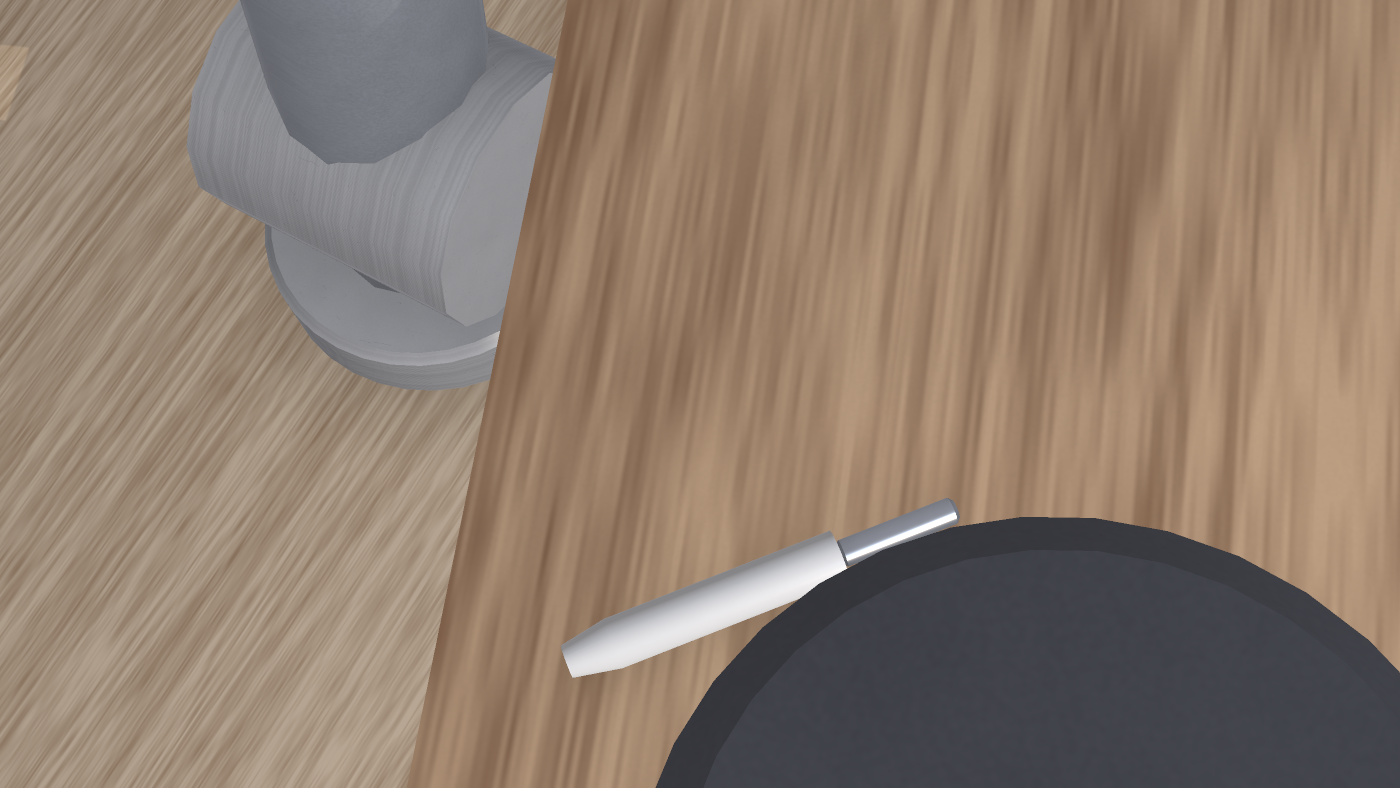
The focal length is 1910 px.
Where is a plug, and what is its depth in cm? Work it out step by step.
Pixel: (740, 593)
Edge pixels: (566, 661), (956, 508)
Size in pixels = √((956 − 566)² + (661 − 508)²) = 419 px
Actual size ≈ 5.9 cm
Distance from the camera = focal length × actual size ÷ size in pixels = 1910 × 5.9 ÷ 419 = 26.9 cm
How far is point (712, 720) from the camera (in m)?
0.15
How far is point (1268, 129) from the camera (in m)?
0.30
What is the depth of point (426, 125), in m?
0.69
